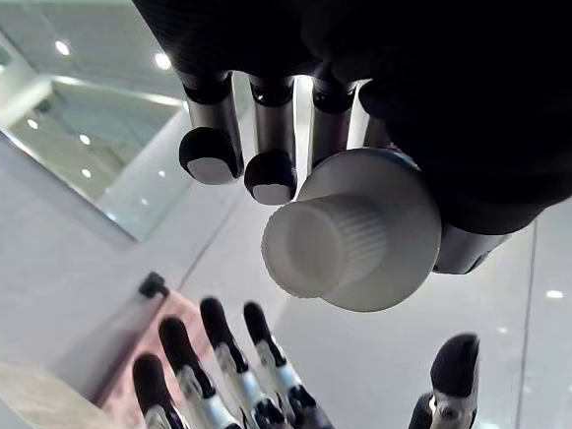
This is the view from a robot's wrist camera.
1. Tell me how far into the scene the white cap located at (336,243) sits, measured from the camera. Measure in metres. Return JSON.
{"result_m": 0.072}
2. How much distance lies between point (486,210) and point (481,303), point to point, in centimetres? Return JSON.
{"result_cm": 112.2}
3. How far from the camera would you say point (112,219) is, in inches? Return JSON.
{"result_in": 24.7}
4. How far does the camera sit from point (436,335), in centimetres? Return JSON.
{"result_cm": 94.6}
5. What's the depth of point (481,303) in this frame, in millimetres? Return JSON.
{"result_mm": 965}
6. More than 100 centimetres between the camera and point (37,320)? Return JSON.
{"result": false}
